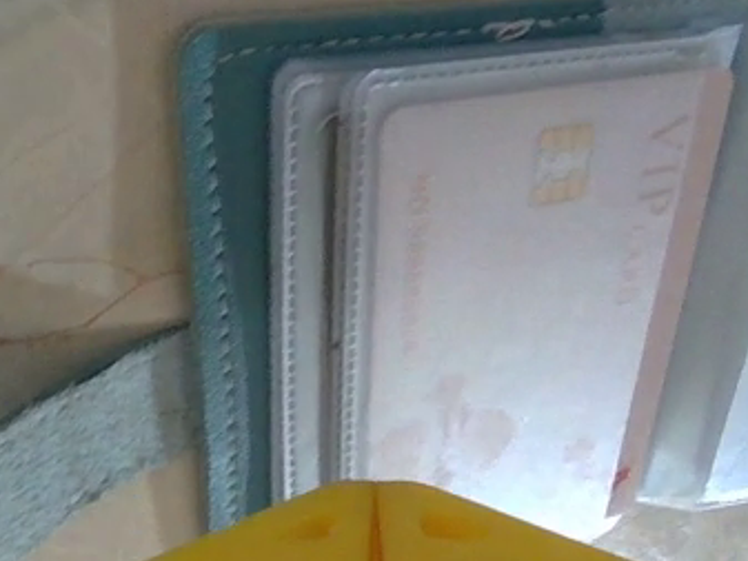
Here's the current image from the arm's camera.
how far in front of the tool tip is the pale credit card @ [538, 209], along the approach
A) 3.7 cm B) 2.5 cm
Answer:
A)
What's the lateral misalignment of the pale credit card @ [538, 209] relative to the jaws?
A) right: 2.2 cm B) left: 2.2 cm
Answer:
A)
